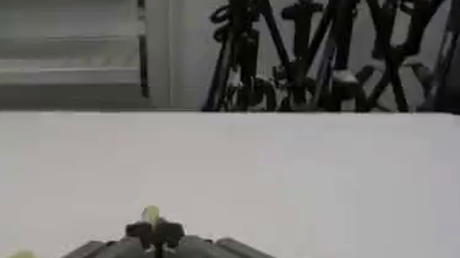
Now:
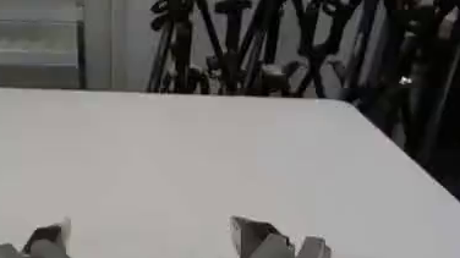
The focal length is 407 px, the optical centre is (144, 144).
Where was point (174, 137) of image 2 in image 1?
[265, 164]
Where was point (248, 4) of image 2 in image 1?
[318, 7]
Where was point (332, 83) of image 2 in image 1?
[412, 87]
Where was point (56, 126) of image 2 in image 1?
[134, 154]
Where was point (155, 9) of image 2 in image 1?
[214, 18]
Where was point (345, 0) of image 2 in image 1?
out of view
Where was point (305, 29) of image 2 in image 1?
[381, 31]
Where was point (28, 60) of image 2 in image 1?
[90, 78]
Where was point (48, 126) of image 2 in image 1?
[125, 154]
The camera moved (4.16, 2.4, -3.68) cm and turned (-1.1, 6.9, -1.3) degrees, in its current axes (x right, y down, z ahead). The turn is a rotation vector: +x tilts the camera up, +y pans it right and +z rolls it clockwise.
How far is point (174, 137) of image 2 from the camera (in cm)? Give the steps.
Same point in image 1: (265, 164)
Lens distortion: small
Corrected for the turn = (265, 164) rotated by (1.1, -6.9, 1.3) degrees = (213, 158)
Disparity in x = 213 - 174 = 39 px
Pixels from centre = 213 - 144 = 69 px
Depth = (focal length * move right - pixels from centre * move ahead) / disparity = (407 * 4.16 - 69 * (-3.68)) / 39 = (1693.12 - (-253.92)) / 39 = 1947.04 / 39 = 49.9 cm
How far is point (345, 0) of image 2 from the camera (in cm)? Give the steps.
Same point in image 1: out of view, so can't triangulate
Estimated depth ≈ 122.3 cm
